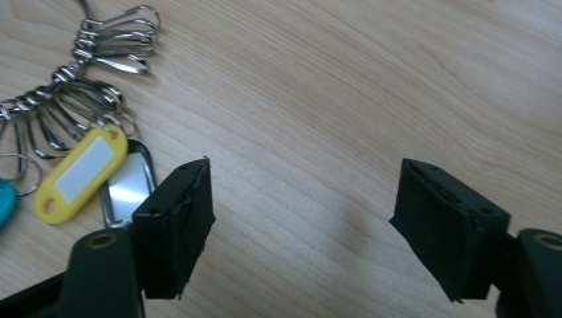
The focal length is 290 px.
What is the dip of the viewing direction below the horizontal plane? 71°
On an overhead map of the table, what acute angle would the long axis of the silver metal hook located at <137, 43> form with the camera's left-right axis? 3°
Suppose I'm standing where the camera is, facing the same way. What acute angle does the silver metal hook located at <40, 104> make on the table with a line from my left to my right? 59°
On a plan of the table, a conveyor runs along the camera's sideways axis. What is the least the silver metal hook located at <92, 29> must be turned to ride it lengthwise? 4°
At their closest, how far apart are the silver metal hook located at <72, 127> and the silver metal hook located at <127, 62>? 0.8 in
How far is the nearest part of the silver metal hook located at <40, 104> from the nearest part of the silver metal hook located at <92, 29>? 1.4 in
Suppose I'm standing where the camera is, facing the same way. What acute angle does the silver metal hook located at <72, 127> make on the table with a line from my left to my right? 41°
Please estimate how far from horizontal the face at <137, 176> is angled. 4°
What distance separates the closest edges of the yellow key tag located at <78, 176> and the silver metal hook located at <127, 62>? 1.2 in
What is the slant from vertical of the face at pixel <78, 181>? 86°
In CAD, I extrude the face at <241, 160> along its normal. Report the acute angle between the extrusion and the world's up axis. 0°
